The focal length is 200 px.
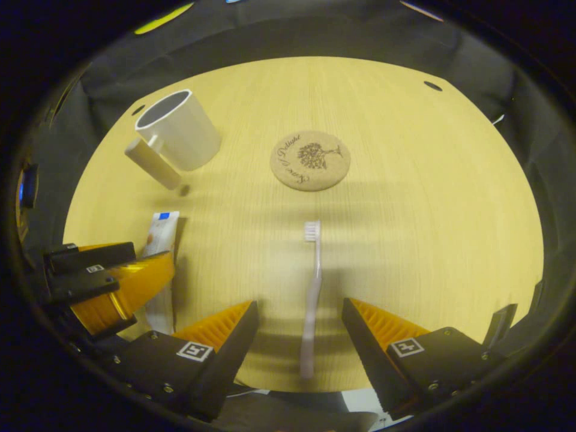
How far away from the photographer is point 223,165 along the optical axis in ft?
0.711

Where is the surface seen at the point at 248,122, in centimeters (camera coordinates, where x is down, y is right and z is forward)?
(-15.2, -5.8, 24.5)

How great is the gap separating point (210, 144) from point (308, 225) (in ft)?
0.521

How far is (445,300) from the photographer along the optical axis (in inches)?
5.14

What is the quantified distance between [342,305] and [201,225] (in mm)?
164

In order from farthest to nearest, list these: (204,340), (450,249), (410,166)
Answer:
(410,166) → (450,249) → (204,340)

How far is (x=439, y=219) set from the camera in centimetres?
16.3

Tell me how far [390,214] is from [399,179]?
2.02 inches

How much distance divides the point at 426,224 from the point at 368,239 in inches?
2.79

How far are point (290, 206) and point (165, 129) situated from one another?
0.155 m

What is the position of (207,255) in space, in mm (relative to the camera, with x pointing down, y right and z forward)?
(44, -80, 178)

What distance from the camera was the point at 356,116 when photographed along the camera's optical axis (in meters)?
0.233

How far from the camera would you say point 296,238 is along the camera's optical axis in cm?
17.5

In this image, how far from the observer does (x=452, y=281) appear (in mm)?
137

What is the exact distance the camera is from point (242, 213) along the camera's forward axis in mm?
191

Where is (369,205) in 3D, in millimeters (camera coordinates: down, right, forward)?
(-12, 81, 179)

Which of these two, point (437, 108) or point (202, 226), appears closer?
point (202, 226)

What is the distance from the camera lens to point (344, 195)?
18.7 cm

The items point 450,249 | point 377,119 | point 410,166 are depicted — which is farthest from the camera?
point 377,119

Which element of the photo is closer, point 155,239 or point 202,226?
point 155,239

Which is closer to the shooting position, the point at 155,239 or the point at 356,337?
the point at 356,337

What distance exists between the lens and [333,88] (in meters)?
0.274

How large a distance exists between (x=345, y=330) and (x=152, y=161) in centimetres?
24.2
